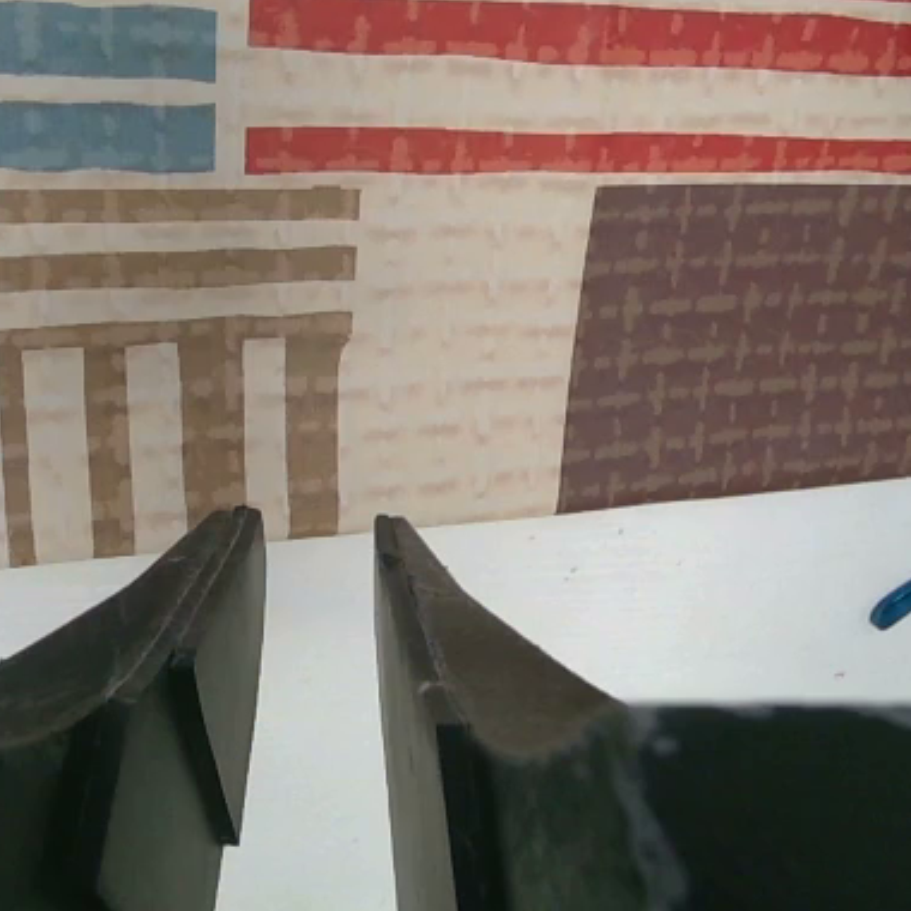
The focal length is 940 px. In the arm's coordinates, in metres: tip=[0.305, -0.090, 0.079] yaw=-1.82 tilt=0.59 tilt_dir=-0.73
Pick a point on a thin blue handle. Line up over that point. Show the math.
Thin blue handle: pixel (909, 595)
Where the gripper would land: (233, 388)
Offset right in the image ~ 0.224 m
Offset up in the image ~ -0.095 m
Image right, in the arm's axes = (cos(yaw), sin(yaw)) = (cos(-1.82), sin(-1.82)) = (-0.247, -0.969)
Image up, in the arm's axes = (-sin(yaw), cos(yaw)) = (0.969, -0.247)
Move = offset right * image right + offset up * image up = 0.224 * (-0.247, -0.969) + (-0.095) * (0.969, -0.247) = (-0.147, -0.194) m
Goal = tip + move = (0.305, -0.090) + (-0.147, -0.194) = (0.158, -0.284) m
Length of the move = sqrt((-0.147)**2 + (-0.194)**2) = 0.243 m
Lined up before the move (within 0.02 m)? 0.243 >= 0.02, so no
